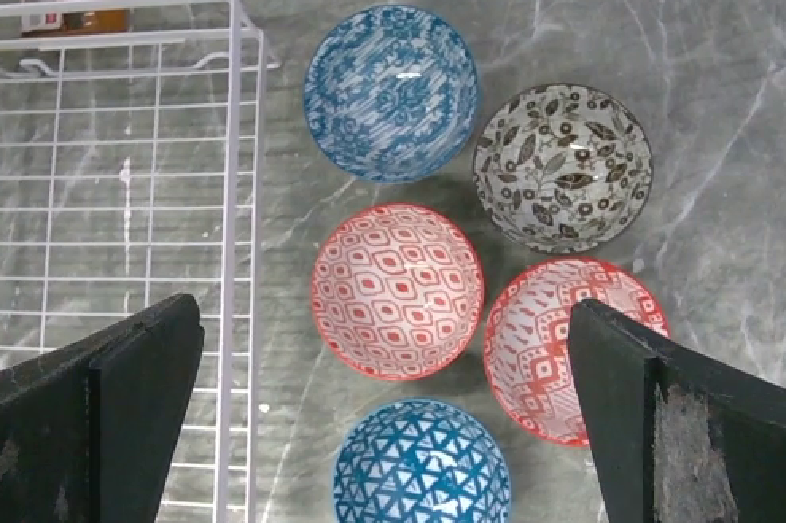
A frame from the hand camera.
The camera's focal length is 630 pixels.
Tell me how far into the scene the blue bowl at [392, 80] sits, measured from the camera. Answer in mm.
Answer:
461 millimeters.
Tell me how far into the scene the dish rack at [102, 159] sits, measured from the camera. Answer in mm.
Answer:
527 millimeters.
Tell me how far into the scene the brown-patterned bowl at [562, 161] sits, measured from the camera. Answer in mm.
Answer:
462 millimeters.
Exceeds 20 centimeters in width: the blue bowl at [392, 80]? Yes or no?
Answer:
no
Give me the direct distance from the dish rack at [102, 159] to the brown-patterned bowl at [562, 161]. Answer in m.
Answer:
approx 0.378 meters
